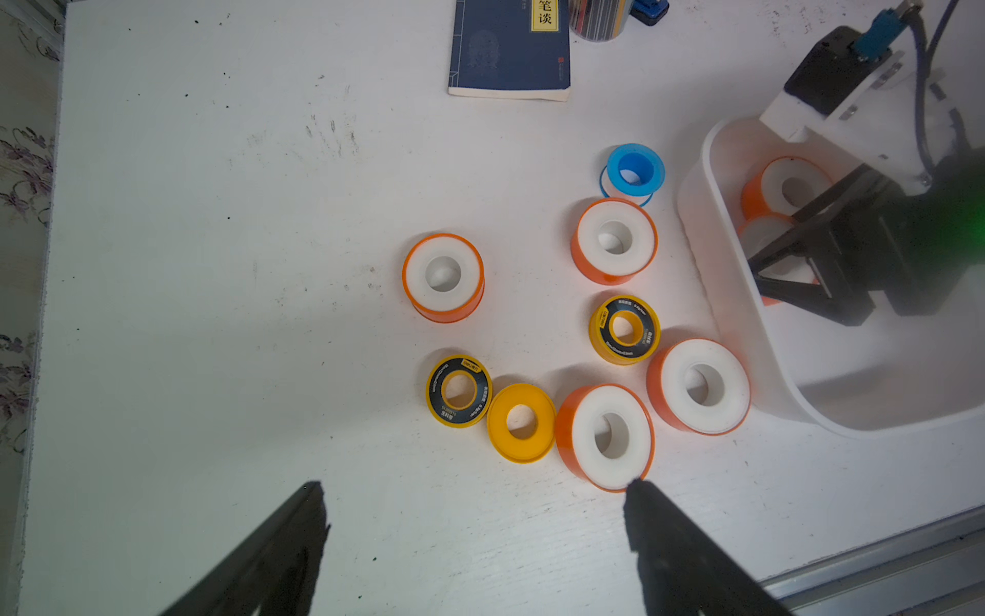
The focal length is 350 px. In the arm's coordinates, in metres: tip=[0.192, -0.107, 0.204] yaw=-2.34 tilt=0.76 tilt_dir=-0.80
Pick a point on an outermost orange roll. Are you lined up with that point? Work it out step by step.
Outermost orange roll: at (617, 439)
Spot straight below the gripper: (481, 443)
Offset right in the picture ~ 0.106 m
Offset up in the picture ~ 0.003 m
Picture right, in the arm's axes = (cos(yaw), sin(yaw)) = (cos(-2.34), sin(-2.34)) = (-0.696, -0.718)
Picture up, in the arm's axes = (-sin(yaw), cos(yaw)) = (0.718, -0.696)
Move = offset right * picture right + offset up * picture up = 0.106 * (-0.696, -0.718) + 0.003 * (0.718, -0.696) = (-0.072, -0.078) m
Goal = tip + move = (0.192, -0.107) + (-0.072, -0.078) = (0.120, -0.185) m
Distance to move = sqrt((-0.072)**2 + (-0.078)**2) = 0.106 m
Lined up (within 0.02 m)? 0.106 >= 0.02, so no
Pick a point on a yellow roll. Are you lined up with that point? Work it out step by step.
Yellow roll: at (624, 351)
Spot straight below the gripper: (481, 443)
Offset right in the picture ~ 0.118 m
Offset up in the picture ~ 0.067 m
Picture right, in the arm's axes = (cos(yaw), sin(yaw)) = (cos(-2.34), sin(-2.34)) = (-0.696, -0.718)
Picture up, in the arm's axes = (-sin(yaw), cos(yaw)) = (0.718, -0.696)
Move = offset right * picture right + offset up * picture up = 0.118 * (-0.696, -0.718) + 0.067 * (0.718, -0.696) = (-0.034, -0.131) m
Goal = tip + move = (0.192, -0.107) + (-0.034, -0.131) = (0.158, -0.238) m
Distance to move = sqrt((-0.034)**2 + (-0.131)**2) = 0.135 m
Lined up (within 0.02 m)? 0.135 >= 0.02, so no
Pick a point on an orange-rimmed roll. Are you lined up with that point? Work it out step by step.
Orange-rimmed roll: at (442, 264)
Spot straight below the gripper: (481, 443)
Offset right in the picture ~ -0.034 m
Offset up in the picture ~ 0.141 m
Picture right, in the arm's axes = (cos(yaw), sin(yaw)) = (cos(-2.34), sin(-2.34)) = (-0.696, -0.718)
Picture up, in the arm's axes = (-sin(yaw), cos(yaw)) = (0.718, -0.696)
Move = offset right * picture right + offset up * picture up = -0.034 * (-0.696, -0.718) + 0.141 * (0.718, -0.696) = (0.125, -0.074) m
Goal = tip + move = (0.192, -0.107) + (0.125, -0.074) = (0.317, -0.181) m
Distance to move = sqrt(0.125**2 + (-0.074)**2) = 0.145 m
Lined up (within 0.02 m)? 0.145 >= 0.02, so no
